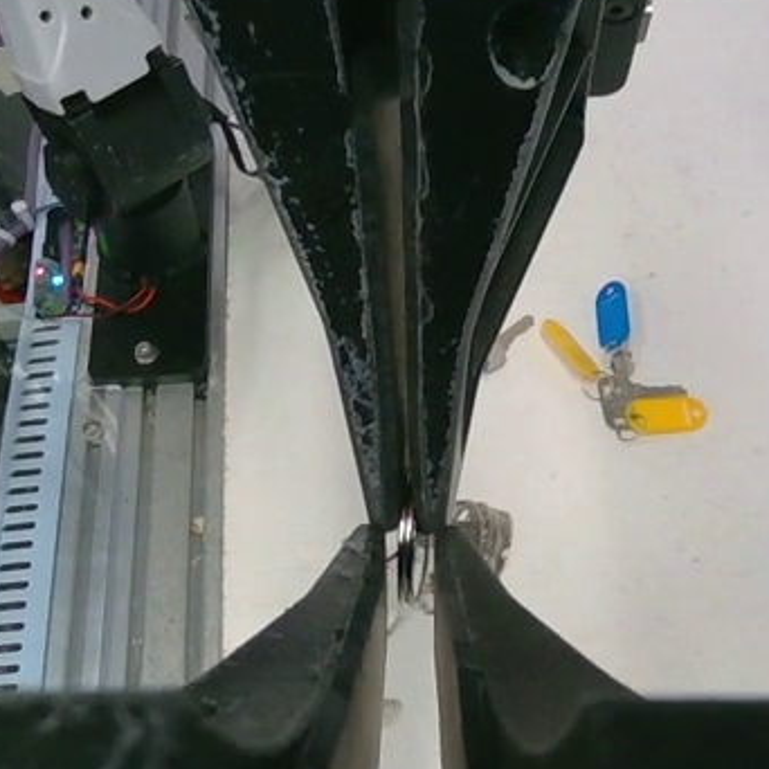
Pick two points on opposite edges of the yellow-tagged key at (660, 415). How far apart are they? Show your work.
Physical size ≈ 4.7 cm
Edge pixels: (628, 418), (707, 412)
Size in pixels = √((707 − 628)² + (418 − 412)²) = 79 px
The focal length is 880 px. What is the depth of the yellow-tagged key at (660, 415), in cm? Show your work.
Depth = focal length × physical size / size in pixels = 880 × 4.7 / 79 = 52.4 cm
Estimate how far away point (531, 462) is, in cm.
49.7
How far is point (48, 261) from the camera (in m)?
0.564
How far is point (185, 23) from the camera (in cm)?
66.7
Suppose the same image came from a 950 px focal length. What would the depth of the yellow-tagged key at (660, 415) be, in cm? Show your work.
Depth = focal length × physical size / size in pixels = 950 × 4.7 / 79 = 56.5 cm
